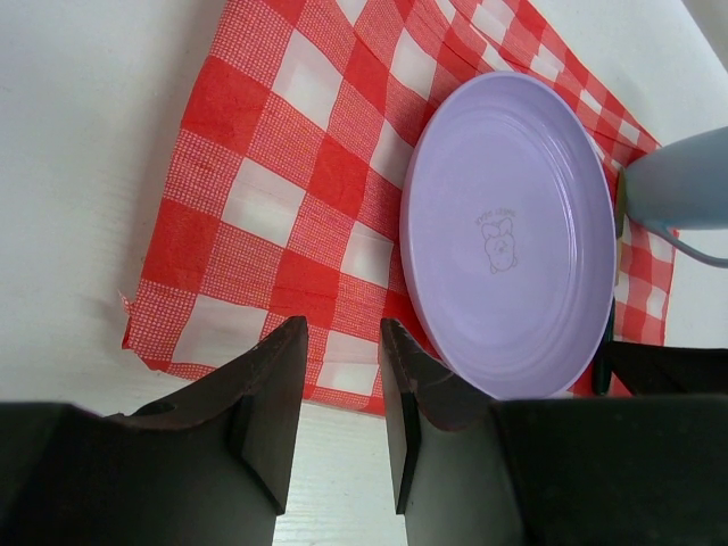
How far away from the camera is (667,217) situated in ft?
1.209

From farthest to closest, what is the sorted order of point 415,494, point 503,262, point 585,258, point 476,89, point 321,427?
point 585,258 → point 503,262 → point 476,89 → point 321,427 → point 415,494

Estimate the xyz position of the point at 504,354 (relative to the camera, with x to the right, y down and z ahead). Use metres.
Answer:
(0.087, 0.048, 0.283)

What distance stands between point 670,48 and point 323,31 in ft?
1.506

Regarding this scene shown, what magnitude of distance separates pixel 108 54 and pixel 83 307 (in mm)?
97

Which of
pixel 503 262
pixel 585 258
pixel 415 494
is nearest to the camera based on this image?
pixel 415 494

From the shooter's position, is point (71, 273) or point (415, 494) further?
point (71, 273)

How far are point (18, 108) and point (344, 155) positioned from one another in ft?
0.402

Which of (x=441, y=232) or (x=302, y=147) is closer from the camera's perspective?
(x=302, y=147)

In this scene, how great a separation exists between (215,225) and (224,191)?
0.044 ft

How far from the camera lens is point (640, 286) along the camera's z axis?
391mm

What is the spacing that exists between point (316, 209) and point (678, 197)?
316 millimetres

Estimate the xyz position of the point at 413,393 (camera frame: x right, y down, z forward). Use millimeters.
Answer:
(9, 22, 86)

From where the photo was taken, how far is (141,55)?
17.4 centimetres

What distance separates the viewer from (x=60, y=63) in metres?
0.159

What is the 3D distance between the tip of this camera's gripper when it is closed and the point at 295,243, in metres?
0.057

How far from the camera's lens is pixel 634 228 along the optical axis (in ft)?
1.312

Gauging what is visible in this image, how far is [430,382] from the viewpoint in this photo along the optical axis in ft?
0.299

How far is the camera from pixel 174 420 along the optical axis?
0.067 metres

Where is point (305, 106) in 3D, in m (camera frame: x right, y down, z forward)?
(-0.026, -0.072, 0.185)

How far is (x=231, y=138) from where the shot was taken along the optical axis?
166mm

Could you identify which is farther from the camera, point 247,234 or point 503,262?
point 503,262

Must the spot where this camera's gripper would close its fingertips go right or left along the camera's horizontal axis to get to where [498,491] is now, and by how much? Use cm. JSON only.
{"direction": "right", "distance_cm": 1.8}

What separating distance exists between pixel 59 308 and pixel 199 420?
12.5 centimetres

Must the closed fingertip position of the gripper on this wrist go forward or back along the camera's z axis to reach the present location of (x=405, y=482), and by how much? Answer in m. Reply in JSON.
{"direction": "back", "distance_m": 0.058}

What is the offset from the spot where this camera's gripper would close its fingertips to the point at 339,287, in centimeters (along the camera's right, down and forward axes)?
(-0.7, -1.3, 5.9)

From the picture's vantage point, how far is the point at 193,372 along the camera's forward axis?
16.8 cm
